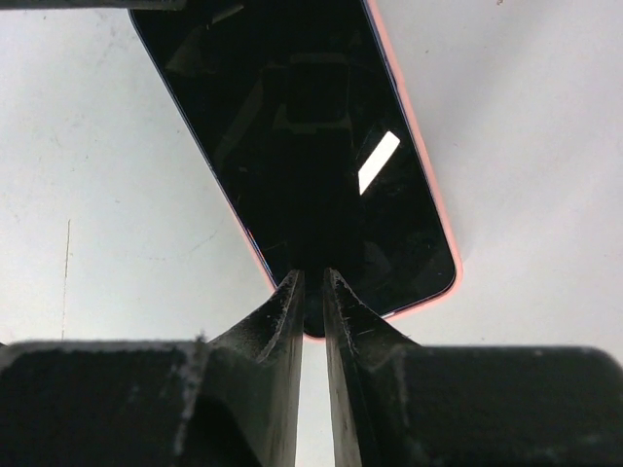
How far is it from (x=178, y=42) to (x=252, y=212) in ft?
0.21

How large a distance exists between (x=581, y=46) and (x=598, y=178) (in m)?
0.05

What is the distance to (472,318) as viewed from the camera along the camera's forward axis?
170 millimetres

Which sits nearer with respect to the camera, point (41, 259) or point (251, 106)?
point (251, 106)

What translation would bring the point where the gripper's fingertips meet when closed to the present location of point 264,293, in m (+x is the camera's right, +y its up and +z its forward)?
(-0.022, -0.009, 0.021)

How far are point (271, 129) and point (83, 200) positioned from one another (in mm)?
90

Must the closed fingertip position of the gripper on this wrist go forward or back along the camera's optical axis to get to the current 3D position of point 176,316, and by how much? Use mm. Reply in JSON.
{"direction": "forward", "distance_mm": 25}

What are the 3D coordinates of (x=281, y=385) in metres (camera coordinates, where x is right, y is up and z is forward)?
(-0.007, -0.029, 0.074)

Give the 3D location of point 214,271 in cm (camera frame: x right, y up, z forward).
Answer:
(-4.5, -1.6, 16.8)

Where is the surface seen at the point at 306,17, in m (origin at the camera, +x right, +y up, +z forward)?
(-0.003, 0.074, 0.127)

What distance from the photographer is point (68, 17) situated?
14.5cm

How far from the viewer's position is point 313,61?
131 mm

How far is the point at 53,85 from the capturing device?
0.15 metres

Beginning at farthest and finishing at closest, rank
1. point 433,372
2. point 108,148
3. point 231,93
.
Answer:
point 108,148, point 231,93, point 433,372

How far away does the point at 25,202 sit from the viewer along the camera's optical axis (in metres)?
0.16

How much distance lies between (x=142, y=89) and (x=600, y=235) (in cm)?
19.7

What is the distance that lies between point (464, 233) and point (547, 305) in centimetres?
5.1

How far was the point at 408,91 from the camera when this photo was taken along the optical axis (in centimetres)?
14.7

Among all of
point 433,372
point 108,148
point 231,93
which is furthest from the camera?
point 108,148

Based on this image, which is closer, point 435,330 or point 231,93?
point 231,93

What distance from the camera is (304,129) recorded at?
0.14 meters

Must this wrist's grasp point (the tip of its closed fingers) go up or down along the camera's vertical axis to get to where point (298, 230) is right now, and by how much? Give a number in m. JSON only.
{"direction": "up", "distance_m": 0.019}

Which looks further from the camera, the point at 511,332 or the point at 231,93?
the point at 511,332

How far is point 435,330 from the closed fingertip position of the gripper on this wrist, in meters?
0.07

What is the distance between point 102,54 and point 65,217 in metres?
0.07

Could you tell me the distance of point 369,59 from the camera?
130 mm

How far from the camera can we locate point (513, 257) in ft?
0.53
